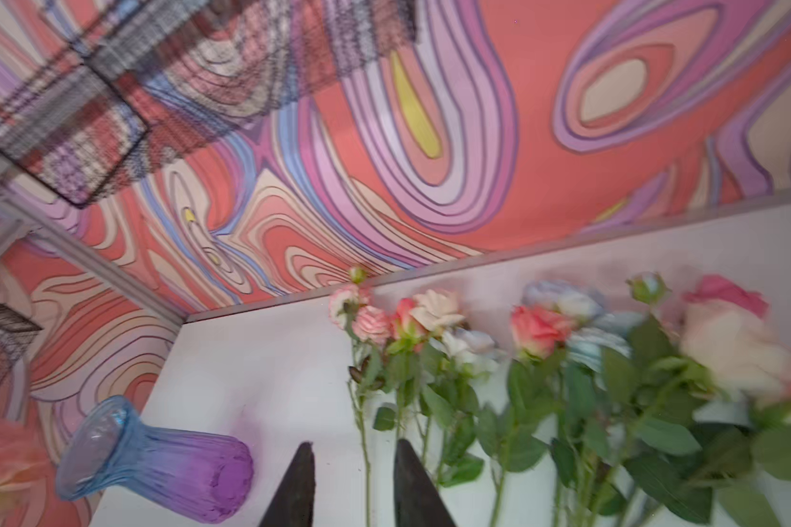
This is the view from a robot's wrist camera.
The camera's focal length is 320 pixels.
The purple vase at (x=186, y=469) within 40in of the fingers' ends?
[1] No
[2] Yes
2
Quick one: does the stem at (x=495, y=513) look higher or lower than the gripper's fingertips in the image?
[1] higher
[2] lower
2
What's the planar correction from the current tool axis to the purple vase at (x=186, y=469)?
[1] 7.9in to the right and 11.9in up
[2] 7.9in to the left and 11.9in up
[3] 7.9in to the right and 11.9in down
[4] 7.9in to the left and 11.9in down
4
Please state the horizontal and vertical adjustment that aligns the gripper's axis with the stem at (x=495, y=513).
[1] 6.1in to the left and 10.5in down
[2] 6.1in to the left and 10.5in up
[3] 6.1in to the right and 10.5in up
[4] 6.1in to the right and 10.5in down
4
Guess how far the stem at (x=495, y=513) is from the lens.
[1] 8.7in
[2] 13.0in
2
